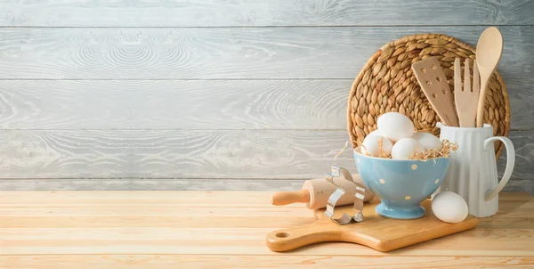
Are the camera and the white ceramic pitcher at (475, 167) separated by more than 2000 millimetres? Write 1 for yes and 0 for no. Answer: 0
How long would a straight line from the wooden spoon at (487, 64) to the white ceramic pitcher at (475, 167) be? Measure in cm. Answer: 16.9 centimetres
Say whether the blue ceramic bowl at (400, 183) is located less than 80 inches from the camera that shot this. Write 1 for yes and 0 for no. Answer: 1
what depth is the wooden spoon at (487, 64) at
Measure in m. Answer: Maybe 1.376 metres.
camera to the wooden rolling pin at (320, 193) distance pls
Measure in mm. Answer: Estimated at 1390 millimetres.
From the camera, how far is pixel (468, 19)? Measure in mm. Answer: That's 1520 millimetres.
